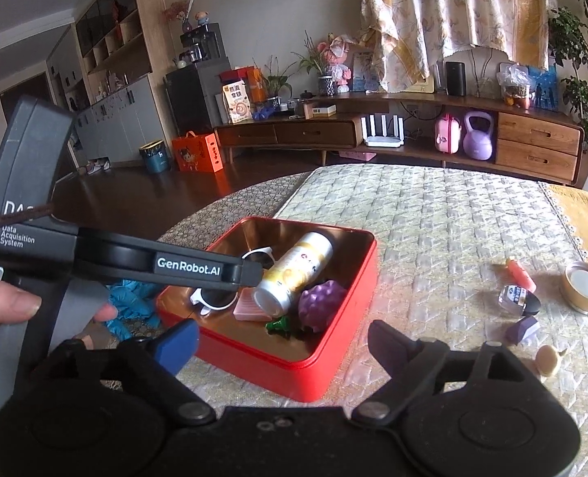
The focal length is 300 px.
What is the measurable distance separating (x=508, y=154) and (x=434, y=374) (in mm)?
1677

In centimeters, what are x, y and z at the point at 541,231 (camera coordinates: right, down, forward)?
(38.8, -1.6, 35.8)

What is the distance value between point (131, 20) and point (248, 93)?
1.618 meters

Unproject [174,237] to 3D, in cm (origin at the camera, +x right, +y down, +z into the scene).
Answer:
(-22.0, -0.4, 53.3)

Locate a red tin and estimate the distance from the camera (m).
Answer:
[332,365], 0.239 m

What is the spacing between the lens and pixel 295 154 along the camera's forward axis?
2.230 m

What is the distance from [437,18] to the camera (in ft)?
3.948

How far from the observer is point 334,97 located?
1.700m

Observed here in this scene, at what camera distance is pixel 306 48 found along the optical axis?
182.6 cm

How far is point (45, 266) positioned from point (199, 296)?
9.30 inches

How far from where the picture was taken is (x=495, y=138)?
1278mm

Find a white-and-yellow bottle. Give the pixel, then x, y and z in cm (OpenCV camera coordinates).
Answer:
(295, 272), at (0.2, 3.4, 30.7)

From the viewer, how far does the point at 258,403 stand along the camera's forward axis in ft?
0.780

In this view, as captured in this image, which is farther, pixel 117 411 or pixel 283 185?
pixel 283 185

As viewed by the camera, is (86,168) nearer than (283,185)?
No

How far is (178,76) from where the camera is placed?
2.119 meters

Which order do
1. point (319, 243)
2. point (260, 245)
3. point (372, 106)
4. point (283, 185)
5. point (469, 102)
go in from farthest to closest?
point (372, 106), point (469, 102), point (283, 185), point (260, 245), point (319, 243)

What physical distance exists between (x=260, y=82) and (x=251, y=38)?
0.388 meters

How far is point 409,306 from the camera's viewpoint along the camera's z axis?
0.304 m
